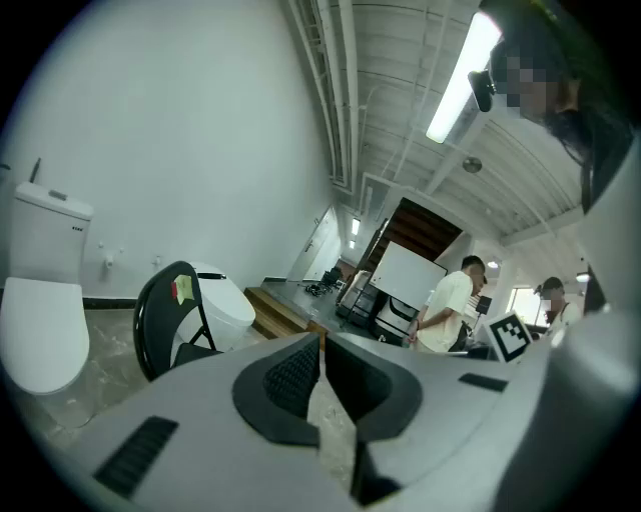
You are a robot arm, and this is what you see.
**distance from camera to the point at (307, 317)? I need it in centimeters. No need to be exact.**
Close to 216 cm.

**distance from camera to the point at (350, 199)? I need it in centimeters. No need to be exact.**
Close to 350 cm.

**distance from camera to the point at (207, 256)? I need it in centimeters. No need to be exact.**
Close to 123 cm.

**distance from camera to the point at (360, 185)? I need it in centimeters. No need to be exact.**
Close to 283 cm.

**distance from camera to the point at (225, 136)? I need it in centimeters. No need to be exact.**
Close to 83 cm.

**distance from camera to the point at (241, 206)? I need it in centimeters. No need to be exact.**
Close to 135 cm.

